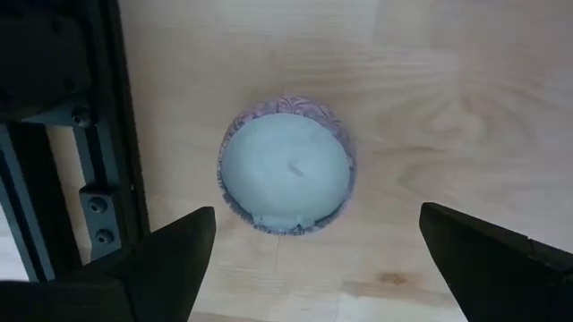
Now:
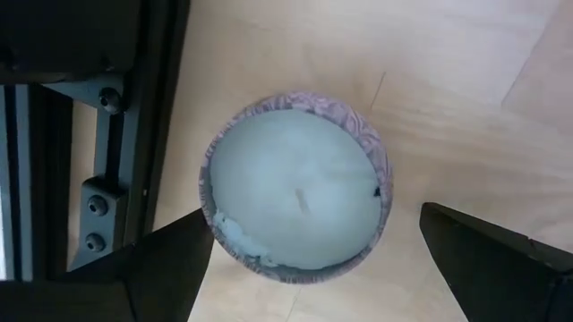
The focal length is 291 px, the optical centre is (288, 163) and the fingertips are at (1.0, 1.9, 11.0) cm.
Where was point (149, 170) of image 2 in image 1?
[129, 168]
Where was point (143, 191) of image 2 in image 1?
[131, 187]
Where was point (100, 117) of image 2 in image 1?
[76, 133]
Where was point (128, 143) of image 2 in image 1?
[107, 150]
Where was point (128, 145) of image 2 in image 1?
[107, 151]
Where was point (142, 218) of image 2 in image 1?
[137, 207]
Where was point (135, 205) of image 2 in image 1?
[128, 199]
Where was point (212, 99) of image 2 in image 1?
[164, 96]
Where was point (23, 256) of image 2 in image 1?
[42, 262]
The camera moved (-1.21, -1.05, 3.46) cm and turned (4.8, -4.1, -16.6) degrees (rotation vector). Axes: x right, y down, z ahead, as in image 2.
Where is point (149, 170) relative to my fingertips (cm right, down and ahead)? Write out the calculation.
Match in image 1: (129, 168)
Lens distortion: small
Without the rotation = (129, 168) rotated by (-4.8, 4.1, 16.6) degrees = (157, 150)
Parallax in y = 150 − 170 = -20 px
Pixels from centre = 150 − 163 = -13 px
Depth = (focal length × move down − pixels from centre × move ahead) ÷ parallax = (291 × (-1.05) − (-13) × 3.46) ÷ (-20) = (-305.55 − (-44.98)) ÷ (-20) = -260.57 ÷ (-20) = 13.0 cm
Right of the camera = (x − centre x) × depth ÷ focal length = (149 − 288) × 13.0 ÷ 291 = -6.2 cm
Down from the camera = (y − centre y) × depth ÷ focal length = (170 − 163) × 13.0 ÷ 291 = 0.3 cm
Offset = (right, down, depth) − fingertips = (-6.2, 0.3, 13.0) − (1.0, 1.9, 11.0) = (-7.2, -1.6, 2.0) cm
Between the fingers? no
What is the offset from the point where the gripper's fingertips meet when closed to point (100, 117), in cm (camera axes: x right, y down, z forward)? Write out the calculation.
Match in image 1: (76, 133)
Lens distortion: small
Without the rotation = (76, 133) rotated by (-4.8, 4.1, 16.6) degrees = (121, 105)
Parallax in x = 121 − 100 = 21 px
Pixels from centre = 121 − 288 = -167 px
Depth = (focal length × move right − pixels from centre × move ahead) ÷ parallax = (291 × (-1.21) − (-167) × 3.46) ÷ 21 = (-352.11 − (-577.82)) ÷ 21 = 225.71 ÷ 21 = 10.7 cm
Right of the camera = (x − centre x) × depth ÷ focal length = (100 − 288) × 10.7 ÷ 291 = -6.9 cm
Down from the camera = (y − centre y) × depth ÷ focal length = (117 − 163) × 10.7 ÷ 291 = -1.7 cm
Offset = (right, down, depth) − fingertips = (-6.9, -1.7, 10.7) − (1.0, 1.9, 11.0) = (-7.9, -3.6, -0.3) cm
Between the fingers? no
